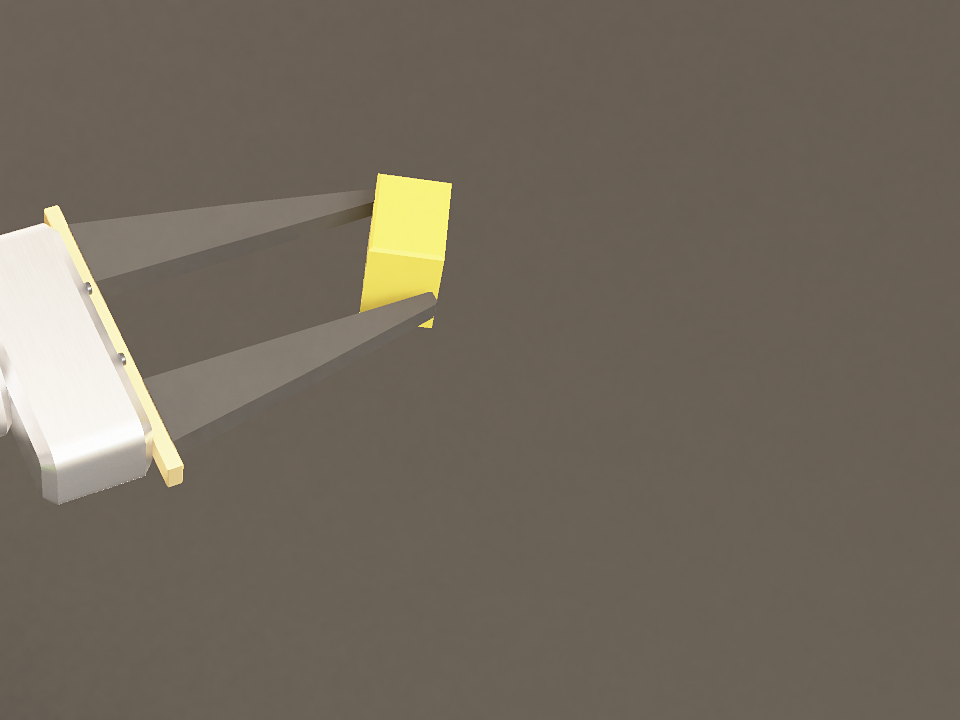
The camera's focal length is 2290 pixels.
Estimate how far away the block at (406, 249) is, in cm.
87.1
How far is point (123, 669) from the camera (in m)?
2.080
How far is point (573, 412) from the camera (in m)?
2.316
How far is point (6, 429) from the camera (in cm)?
81.5
